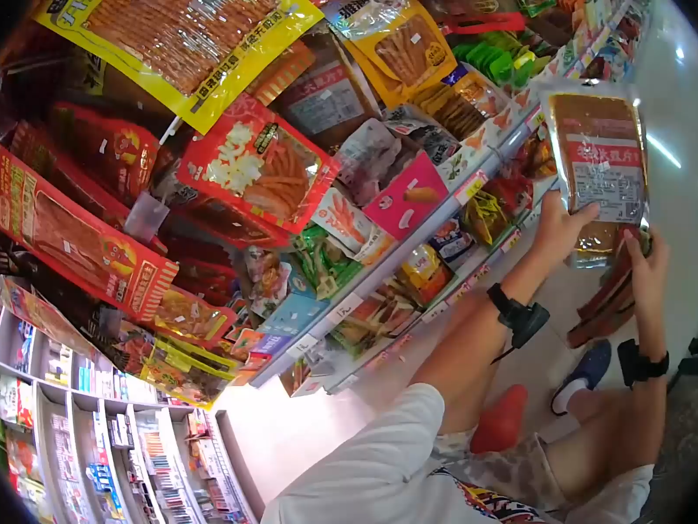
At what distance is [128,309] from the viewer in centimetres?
32.7

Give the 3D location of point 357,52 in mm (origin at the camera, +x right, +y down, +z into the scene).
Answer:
(14, -344, 343)

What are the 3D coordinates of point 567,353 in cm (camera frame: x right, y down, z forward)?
(79.5, 34.0, 69.3)

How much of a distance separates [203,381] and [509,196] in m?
0.99

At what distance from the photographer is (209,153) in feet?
1.06

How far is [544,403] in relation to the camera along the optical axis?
2.411ft

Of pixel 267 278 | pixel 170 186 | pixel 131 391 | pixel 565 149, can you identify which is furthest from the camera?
pixel 131 391

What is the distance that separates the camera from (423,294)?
78.0 cm

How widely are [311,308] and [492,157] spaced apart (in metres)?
0.53

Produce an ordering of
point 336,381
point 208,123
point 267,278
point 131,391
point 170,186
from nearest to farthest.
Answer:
point 208,123, point 170,186, point 267,278, point 336,381, point 131,391

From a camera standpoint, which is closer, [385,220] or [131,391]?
[385,220]

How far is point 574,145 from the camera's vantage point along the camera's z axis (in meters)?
0.25

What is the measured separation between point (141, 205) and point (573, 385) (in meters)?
1.10

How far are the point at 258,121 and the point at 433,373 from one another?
0.46m

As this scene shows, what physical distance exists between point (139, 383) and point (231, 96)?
1904 millimetres

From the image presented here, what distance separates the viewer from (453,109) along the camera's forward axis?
1.434 feet

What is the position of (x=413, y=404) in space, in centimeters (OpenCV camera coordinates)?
(8.1, 18.0, 29.8)

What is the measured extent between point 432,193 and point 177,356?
0.65 metres

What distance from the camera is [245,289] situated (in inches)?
25.78

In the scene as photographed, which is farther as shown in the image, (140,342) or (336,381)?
(336,381)

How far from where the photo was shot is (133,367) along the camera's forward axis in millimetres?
456

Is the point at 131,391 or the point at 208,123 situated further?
the point at 131,391

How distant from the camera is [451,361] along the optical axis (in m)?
0.35
